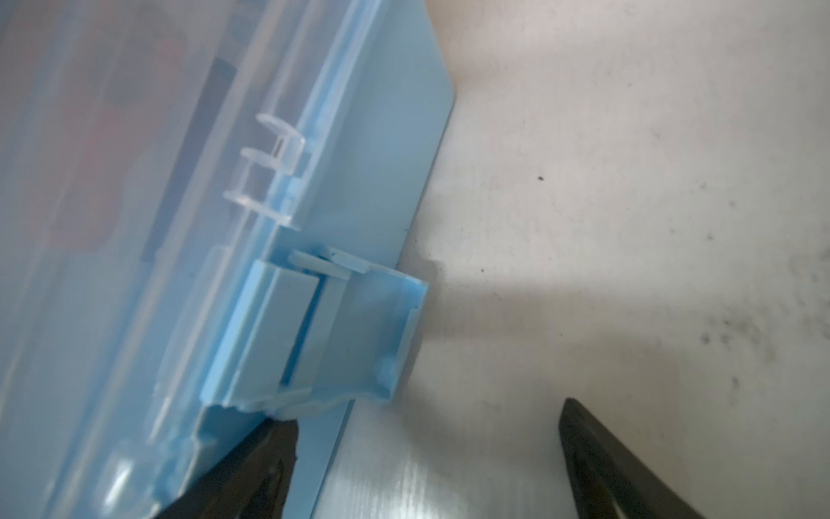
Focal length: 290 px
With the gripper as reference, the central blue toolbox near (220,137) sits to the left.
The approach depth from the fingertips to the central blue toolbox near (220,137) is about 1.1 centimeters.
